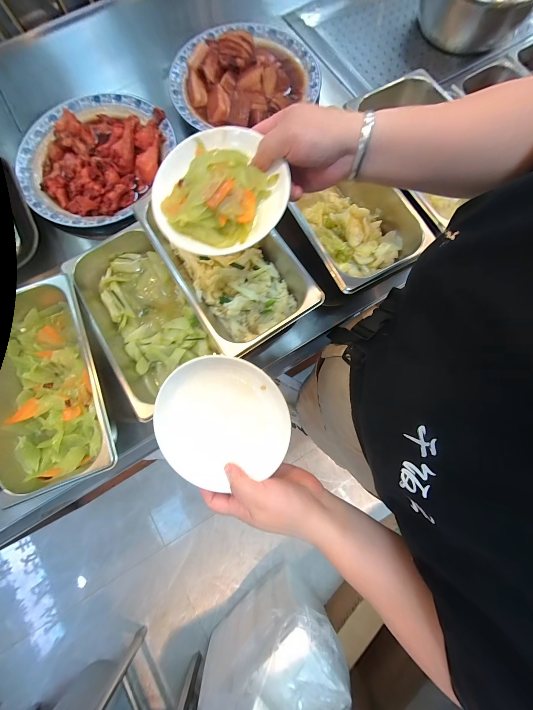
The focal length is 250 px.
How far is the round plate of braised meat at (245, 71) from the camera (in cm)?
58.0
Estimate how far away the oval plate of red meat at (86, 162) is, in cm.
54.5
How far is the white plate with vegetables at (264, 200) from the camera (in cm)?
26.1
